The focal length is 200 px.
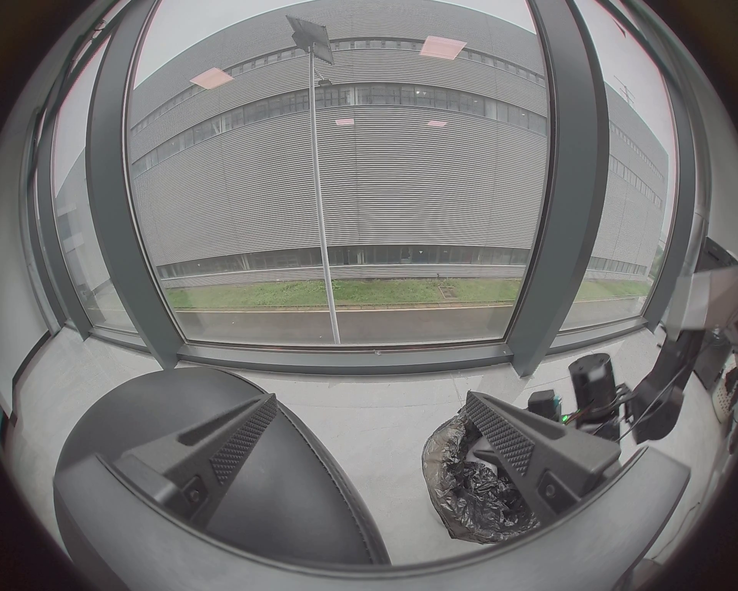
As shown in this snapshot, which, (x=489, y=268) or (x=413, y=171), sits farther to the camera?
(x=489, y=268)

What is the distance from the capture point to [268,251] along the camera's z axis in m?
0.53

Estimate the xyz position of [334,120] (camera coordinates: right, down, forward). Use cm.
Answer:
(-8.4, -42.1, 37.6)

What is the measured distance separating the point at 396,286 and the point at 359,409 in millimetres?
382

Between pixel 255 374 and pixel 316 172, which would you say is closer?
pixel 316 172

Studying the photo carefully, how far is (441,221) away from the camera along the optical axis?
49.4 cm

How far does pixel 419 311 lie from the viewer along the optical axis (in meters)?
0.64

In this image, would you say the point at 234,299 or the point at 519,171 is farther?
the point at 234,299

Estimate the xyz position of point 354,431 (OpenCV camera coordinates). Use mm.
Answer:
(-42, 369, 485)

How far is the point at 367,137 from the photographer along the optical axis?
15.64 inches

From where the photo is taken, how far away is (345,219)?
1.620ft

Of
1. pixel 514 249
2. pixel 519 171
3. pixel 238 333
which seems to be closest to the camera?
pixel 519 171

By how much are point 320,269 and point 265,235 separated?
7.32 inches

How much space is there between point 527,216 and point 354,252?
1.714ft

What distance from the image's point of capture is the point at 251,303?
24.08 inches

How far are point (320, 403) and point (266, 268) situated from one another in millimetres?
440

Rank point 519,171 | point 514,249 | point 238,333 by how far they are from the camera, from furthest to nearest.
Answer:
point 238,333, point 514,249, point 519,171

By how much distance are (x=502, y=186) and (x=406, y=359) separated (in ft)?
1.97

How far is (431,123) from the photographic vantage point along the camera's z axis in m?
0.37

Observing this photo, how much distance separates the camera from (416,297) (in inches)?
23.96

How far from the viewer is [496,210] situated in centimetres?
47.1

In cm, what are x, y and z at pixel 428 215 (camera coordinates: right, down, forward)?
(15.3, -21.3, 48.8)

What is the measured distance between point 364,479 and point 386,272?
54.5cm
